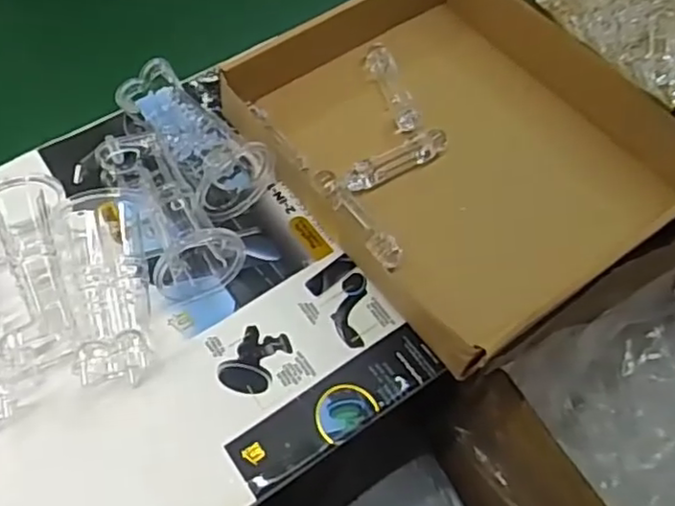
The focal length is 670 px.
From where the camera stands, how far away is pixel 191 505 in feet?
1.408

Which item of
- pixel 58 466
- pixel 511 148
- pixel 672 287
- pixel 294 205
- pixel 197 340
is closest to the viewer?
pixel 58 466

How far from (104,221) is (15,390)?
139 mm

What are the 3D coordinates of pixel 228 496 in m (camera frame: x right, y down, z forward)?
(-0.071, 0.156, 0.430)

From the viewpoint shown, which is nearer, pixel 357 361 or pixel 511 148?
pixel 357 361

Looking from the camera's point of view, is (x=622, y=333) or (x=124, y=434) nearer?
(x=124, y=434)

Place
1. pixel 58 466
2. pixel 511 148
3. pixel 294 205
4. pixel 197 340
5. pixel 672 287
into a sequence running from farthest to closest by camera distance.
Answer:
pixel 672 287
pixel 511 148
pixel 294 205
pixel 197 340
pixel 58 466

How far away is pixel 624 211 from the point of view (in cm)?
56.5

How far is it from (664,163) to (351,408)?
0.303 meters

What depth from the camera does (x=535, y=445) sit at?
584 millimetres

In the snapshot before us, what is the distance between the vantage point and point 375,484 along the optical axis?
60.3cm

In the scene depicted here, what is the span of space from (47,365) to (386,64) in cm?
38.6

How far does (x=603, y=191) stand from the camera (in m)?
0.583

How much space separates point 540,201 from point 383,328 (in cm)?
23.3

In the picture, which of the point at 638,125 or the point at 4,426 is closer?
the point at 4,426

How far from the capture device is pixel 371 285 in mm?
512

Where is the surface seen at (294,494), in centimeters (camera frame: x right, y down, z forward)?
(-3.9, 20.9, 59.2)

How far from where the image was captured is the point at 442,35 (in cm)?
70.2

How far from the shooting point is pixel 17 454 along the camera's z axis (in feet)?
1.400

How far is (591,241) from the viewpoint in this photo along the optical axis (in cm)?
59.7

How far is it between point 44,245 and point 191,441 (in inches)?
6.65

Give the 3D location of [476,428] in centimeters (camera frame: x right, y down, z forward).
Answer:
(11.9, 15.4, 61.4)

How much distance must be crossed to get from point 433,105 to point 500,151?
0.091 metres
